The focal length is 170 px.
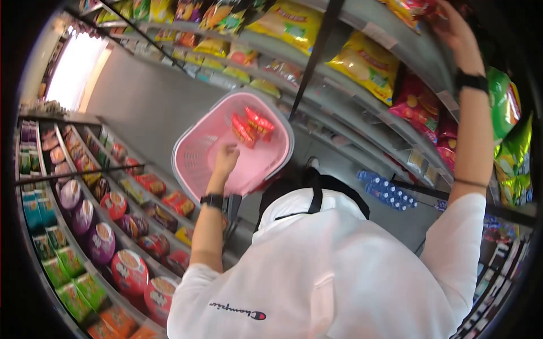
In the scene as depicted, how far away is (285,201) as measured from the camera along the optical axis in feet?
1.40

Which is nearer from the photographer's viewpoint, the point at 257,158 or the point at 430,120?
the point at 430,120

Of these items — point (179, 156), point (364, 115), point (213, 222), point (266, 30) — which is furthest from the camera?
point (364, 115)

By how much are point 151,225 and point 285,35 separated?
989mm

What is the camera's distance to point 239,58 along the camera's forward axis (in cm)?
58.6

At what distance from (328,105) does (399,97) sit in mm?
298

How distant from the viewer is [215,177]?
397 mm

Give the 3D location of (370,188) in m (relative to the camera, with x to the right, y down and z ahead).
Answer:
(0.747, 0.205, 1.276)

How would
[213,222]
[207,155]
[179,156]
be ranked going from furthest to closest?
[207,155] > [179,156] > [213,222]

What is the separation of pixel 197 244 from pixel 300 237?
0.23 meters

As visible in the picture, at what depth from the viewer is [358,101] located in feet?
1.46

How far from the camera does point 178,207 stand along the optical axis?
96.1cm

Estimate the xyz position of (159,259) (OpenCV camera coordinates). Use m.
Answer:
(-0.528, 0.427, 0.545)

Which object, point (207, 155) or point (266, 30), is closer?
point (266, 30)

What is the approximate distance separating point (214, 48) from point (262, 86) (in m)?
0.33

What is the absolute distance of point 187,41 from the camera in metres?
0.59

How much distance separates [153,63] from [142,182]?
109.4 cm

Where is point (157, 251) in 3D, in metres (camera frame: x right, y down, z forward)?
(-0.541, 0.397, 0.567)

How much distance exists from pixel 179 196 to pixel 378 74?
127.0cm

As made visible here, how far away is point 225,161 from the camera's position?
419 millimetres

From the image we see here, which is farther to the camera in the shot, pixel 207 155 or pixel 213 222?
pixel 207 155

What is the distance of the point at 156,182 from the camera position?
1.02m

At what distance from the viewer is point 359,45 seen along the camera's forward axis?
1.148 feet
